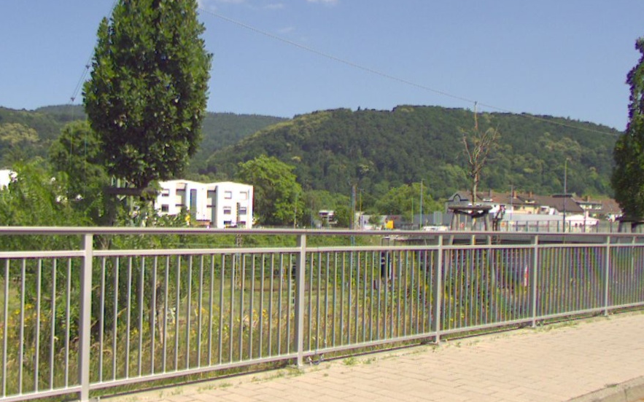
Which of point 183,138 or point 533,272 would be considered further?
point 533,272

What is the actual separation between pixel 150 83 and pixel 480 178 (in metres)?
7.31

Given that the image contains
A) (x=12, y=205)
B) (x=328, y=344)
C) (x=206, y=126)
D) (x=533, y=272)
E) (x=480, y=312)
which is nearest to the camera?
(x=12, y=205)

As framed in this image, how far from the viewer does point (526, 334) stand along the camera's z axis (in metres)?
9.89

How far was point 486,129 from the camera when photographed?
13.5 metres

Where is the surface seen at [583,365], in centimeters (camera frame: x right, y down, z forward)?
(260, 163, 807)

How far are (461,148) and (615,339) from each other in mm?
4505

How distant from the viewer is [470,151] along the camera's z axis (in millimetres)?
13556

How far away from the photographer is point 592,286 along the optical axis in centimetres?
1213

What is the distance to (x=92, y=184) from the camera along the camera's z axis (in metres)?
7.79

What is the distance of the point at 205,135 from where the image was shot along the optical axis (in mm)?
8268

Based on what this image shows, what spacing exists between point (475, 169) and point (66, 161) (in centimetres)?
768

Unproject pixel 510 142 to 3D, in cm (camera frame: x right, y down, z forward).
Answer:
(327, -100, 1414)

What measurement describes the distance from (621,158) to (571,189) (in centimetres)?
3486

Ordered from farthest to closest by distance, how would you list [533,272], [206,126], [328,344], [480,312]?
[480,312] > [533,272] > [328,344] > [206,126]

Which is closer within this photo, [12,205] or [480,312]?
[12,205]

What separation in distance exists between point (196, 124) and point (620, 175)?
13.5m

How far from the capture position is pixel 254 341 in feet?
23.1

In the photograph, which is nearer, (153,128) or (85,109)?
(85,109)

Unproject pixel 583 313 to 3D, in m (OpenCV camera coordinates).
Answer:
(4.16, 1.80, 12.96)

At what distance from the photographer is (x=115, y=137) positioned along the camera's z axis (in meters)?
7.84

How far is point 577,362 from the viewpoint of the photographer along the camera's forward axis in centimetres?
810

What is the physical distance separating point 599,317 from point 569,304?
1.74 ft
